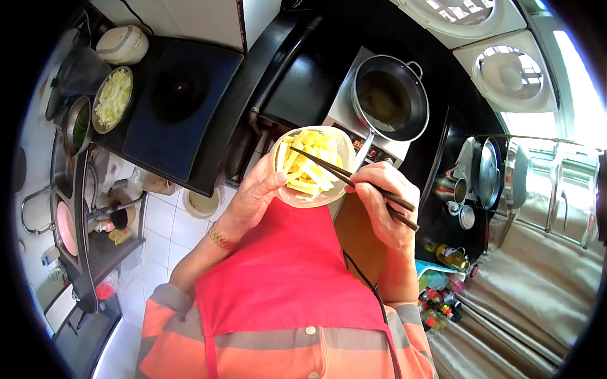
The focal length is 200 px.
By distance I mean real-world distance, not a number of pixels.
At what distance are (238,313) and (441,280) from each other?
87.6cm

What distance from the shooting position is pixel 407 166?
910 millimetres

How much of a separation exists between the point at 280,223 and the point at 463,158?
85.6 cm

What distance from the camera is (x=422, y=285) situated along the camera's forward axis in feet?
2.231

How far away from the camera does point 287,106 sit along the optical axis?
164.4 centimetres

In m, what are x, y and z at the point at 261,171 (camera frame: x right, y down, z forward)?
(-0.093, -0.044, 0.335)

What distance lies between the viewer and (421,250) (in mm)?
869

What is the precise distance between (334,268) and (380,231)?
0.435 ft

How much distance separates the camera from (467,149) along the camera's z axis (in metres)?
0.680

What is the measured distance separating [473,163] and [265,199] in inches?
36.46

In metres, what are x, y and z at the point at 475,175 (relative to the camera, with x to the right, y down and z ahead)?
(0.784, -0.099, 0.700)

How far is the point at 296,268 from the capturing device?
28.7cm

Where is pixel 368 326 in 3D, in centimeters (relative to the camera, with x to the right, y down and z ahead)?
(6.7, 16.3, 19.5)

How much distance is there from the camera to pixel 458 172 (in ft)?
2.390

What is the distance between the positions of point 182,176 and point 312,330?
0.510 metres

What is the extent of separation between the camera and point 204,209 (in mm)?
1237

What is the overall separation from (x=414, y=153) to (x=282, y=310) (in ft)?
3.147

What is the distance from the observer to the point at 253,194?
29.7 centimetres
